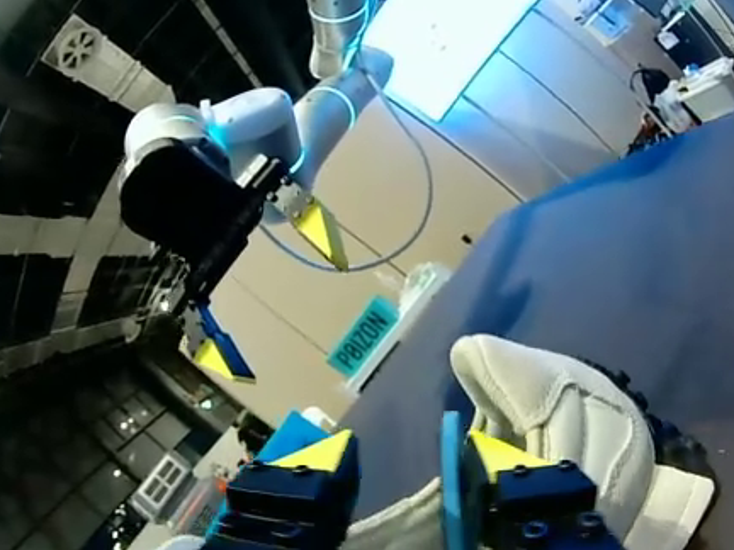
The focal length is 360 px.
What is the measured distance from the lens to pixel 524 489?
0.06 metres

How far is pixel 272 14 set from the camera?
326.4 centimetres

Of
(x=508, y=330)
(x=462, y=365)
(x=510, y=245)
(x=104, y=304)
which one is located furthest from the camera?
(x=104, y=304)

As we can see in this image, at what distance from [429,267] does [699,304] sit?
163.4 cm

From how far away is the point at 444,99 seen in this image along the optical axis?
1718 millimetres

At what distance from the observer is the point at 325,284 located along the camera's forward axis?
2.07 meters

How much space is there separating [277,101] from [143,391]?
20.362 feet

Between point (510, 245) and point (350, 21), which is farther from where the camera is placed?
point (510, 245)

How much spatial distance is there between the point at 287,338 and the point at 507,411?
6.922ft

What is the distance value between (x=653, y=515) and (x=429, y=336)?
65.0 centimetres

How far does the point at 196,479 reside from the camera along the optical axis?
8.227ft

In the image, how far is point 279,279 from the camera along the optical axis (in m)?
2.08

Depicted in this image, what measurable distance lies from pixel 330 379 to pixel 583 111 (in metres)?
2.47

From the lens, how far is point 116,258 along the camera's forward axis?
4431 mm

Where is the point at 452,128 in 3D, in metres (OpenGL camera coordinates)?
(0.500, 0.905, -2.021)

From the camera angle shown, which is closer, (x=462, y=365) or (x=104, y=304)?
(x=462, y=365)

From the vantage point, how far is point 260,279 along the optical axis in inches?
81.88

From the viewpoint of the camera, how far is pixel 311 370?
2130 millimetres

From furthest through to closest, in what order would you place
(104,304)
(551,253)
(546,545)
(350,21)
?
(104,304) > (350,21) > (551,253) > (546,545)

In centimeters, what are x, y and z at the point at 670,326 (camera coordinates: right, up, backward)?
(18.8, -3.0, -16.3)

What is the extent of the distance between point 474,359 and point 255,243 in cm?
207.8

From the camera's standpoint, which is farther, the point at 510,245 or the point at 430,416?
the point at 510,245

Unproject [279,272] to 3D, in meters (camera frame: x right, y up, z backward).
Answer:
(-0.515, 0.018, -2.071)
